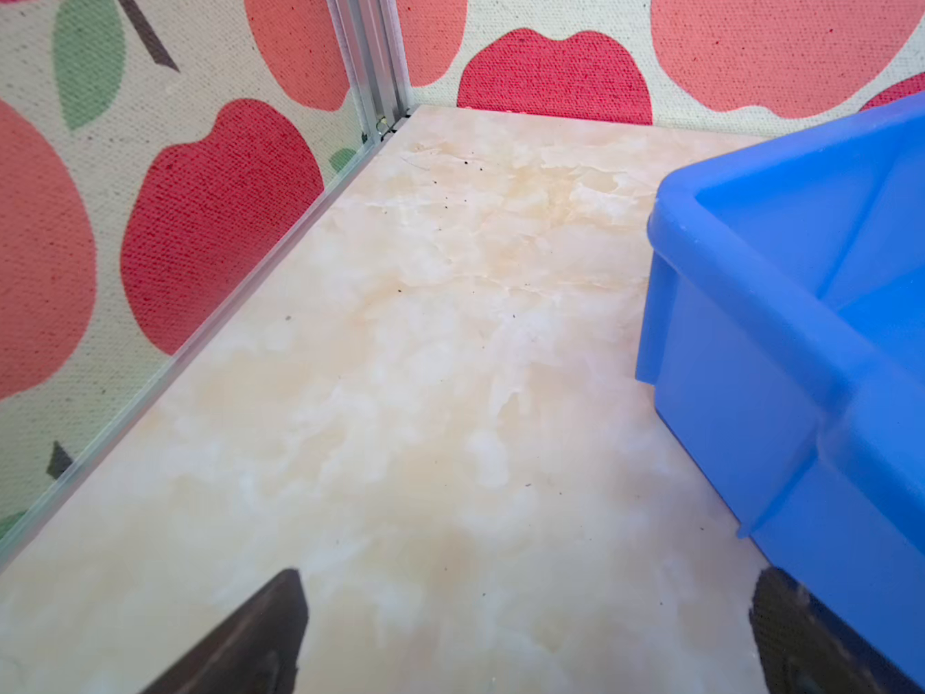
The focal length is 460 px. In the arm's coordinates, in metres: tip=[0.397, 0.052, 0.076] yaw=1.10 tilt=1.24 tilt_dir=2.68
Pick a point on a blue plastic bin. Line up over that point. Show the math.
Blue plastic bin: at (918, 359)
Spot straight below the gripper: (536, 664)
Error right in the picture ≈ 0.174 m
Error up in the picture ≈ 0.103 m
Picture right, in the arm's axes = (cos(yaw), sin(yaw)) = (cos(1.10), sin(1.10)) = (0.454, 0.891)
Picture up, in the arm's axes = (-sin(yaw), cos(yaw)) = (-0.891, 0.454)
Move = error right × picture right + error up × picture up = 0.174 × (0.454, 0.891) + 0.103 × (-0.891, 0.454) = (-0.013, 0.202) m
Target = tip + move = (0.397, 0.052) + (-0.013, 0.202) = (0.384, 0.254) m
Distance to move = √((-0.013)² + 0.202²) = 0.202 m
Lined up already (within 0.02 m)? 0.202 ≥ 0.02, so no
